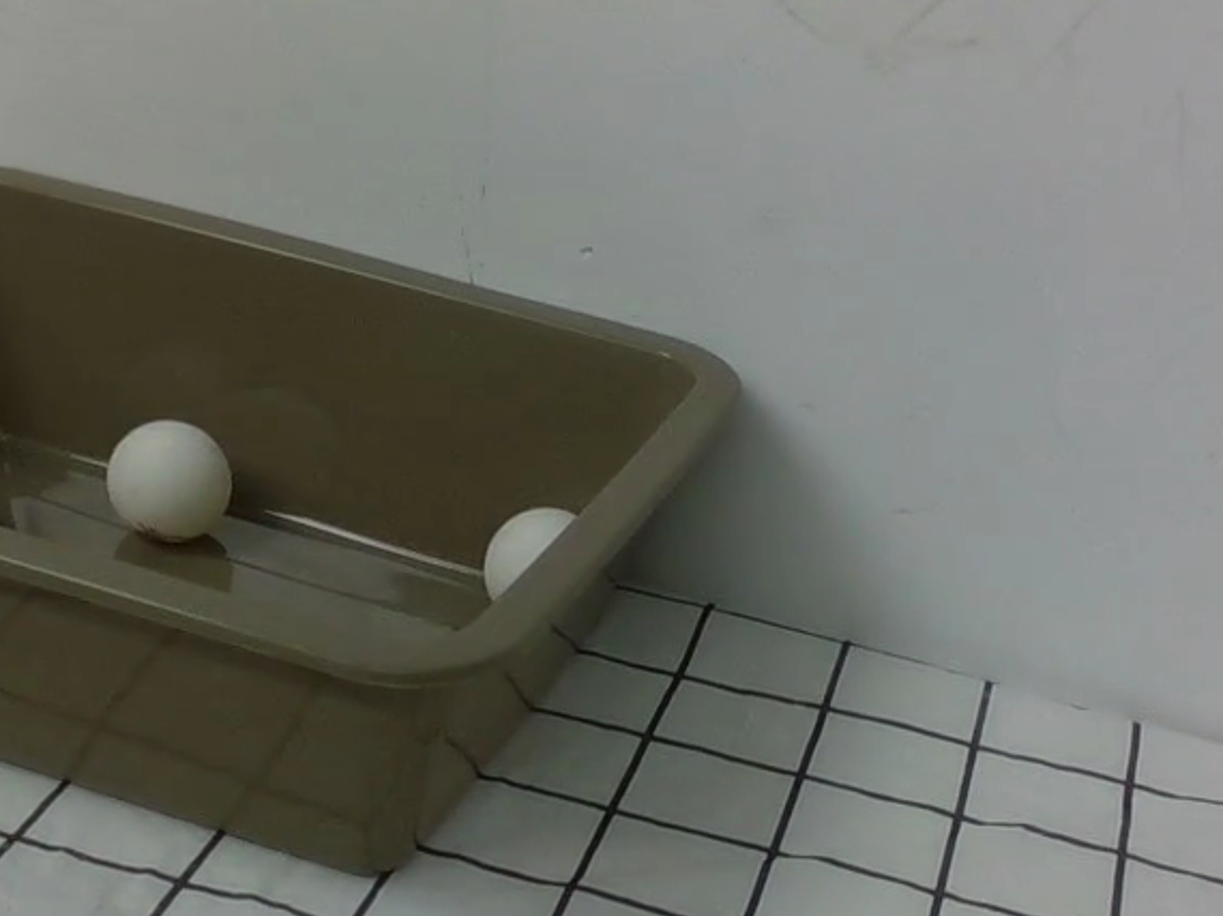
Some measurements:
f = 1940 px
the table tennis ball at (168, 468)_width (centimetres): 4
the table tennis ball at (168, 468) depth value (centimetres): 64
